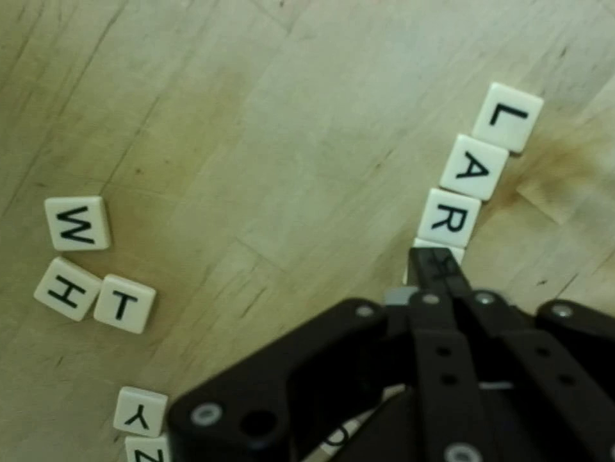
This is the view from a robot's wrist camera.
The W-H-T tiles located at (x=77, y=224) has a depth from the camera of 17 centimetres.
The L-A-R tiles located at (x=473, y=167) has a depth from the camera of 16 centimetres.
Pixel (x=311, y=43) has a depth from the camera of 15 centimetres.
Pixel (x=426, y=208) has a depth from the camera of 16 centimetres.
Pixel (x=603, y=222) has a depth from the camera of 16 centimetres.
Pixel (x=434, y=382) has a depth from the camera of 9 centimetres.
